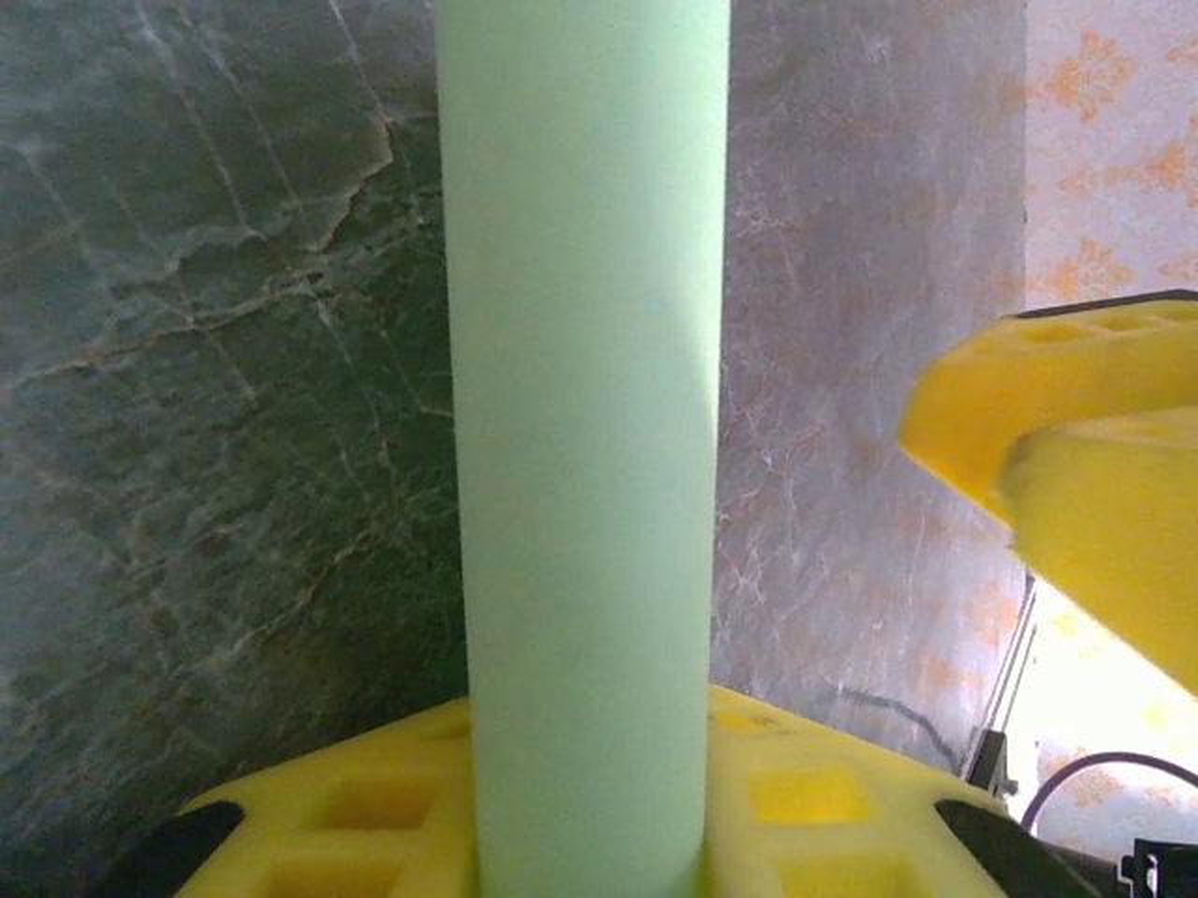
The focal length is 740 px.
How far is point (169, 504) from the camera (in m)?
0.069
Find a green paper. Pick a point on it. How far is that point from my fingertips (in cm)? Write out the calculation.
Where the fingertips would meet: pixel (599, 723), depth ≈ 9.4 cm
Green paper: pixel (584, 111), depth ≈ 4.1 cm
Ahead = object depth - fingertip depth = 4.1 - 9.4 = -5.3 cm
Right of the fingertips ≈ -0.1 cm
Down from the fingertips ≈ -5.4 cm
Distance = √(ahead² + right² + down²) = √((-5.3)² + (-0.1)² + (-5.4)²) = 7.6 cm
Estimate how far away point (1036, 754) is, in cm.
60.6
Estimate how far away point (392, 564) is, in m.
0.089
